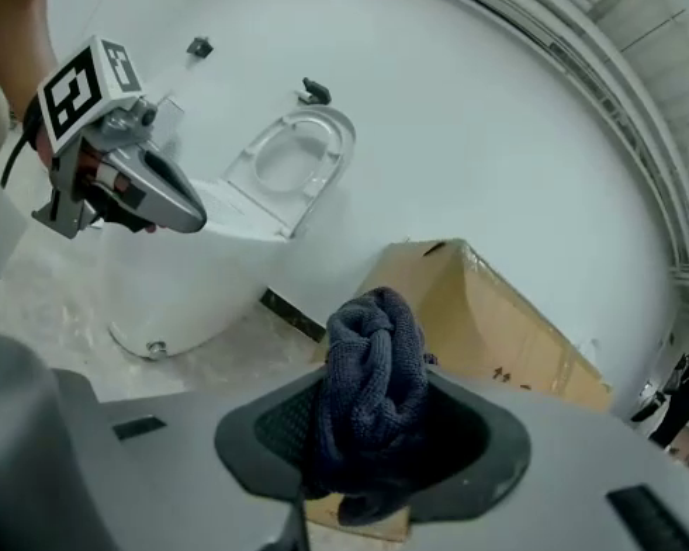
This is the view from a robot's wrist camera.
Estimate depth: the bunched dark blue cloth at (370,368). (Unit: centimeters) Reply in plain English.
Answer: Looking through the camera, the bunched dark blue cloth at (370,368) is about 8.6 cm away.
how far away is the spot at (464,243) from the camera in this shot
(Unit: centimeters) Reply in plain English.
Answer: Seen from the camera, the spot at (464,243) lies at a depth of 22.5 cm.
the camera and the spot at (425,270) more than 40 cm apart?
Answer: Nope.
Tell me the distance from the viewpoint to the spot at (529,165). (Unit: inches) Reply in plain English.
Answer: Relative to the camera, the spot at (529,165) sits at a depth of 32.8 in.
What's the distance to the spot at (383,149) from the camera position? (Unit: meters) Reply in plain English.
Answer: The camera sees the spot at (383,149) at a depth of 0.928 m.
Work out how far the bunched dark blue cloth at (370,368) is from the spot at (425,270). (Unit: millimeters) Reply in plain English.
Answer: The distance separating the bunched dark blue cloth at (370,368) and the spot at (425,270) is roughly 212 mm.
